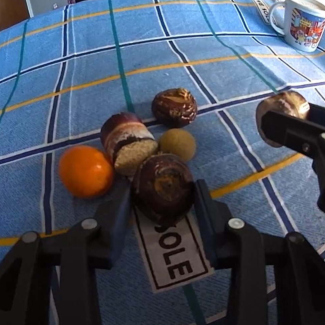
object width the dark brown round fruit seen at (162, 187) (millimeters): 38
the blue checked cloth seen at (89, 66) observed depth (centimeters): 24
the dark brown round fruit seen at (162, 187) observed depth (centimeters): 11
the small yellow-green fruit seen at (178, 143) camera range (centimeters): 13
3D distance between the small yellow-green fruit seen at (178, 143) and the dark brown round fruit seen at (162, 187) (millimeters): 34
